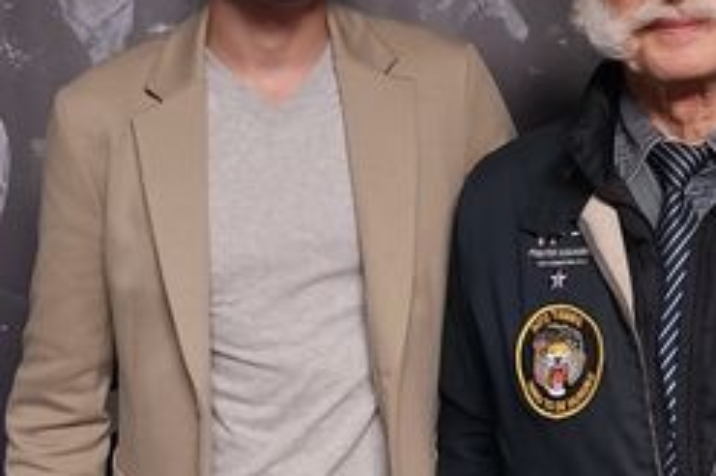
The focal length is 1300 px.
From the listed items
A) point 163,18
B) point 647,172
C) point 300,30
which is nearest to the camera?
point 647,172

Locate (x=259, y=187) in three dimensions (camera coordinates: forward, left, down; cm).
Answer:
(155, 12, -6)

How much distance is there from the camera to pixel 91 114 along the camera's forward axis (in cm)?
156

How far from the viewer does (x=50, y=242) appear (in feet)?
5.19

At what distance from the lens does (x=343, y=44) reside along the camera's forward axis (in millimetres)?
1602

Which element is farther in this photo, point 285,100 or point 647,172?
point 285,100

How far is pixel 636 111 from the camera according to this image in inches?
54.1

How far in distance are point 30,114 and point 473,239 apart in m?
1.10

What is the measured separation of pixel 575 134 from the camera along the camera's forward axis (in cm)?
135

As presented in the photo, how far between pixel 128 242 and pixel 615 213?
0.58 metres

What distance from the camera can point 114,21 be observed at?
2.24m

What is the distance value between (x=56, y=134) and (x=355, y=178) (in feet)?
1.19

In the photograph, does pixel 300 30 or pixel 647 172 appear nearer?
pixel 647 172

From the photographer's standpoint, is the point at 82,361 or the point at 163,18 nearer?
the point at 82,361

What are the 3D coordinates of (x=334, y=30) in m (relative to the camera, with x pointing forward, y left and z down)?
(1.61, 0.03, -0.26)

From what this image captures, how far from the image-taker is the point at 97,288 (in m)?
1.59

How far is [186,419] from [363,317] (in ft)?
0.78

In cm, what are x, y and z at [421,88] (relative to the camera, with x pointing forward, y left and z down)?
(158, -8, -18)

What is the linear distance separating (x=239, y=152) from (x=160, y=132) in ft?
0.32

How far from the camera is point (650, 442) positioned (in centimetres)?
124

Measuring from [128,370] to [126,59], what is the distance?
14.9 inches

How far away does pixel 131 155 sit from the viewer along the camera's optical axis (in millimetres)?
1534

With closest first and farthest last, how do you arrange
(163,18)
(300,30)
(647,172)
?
(647,172), (300,30), (163,18)
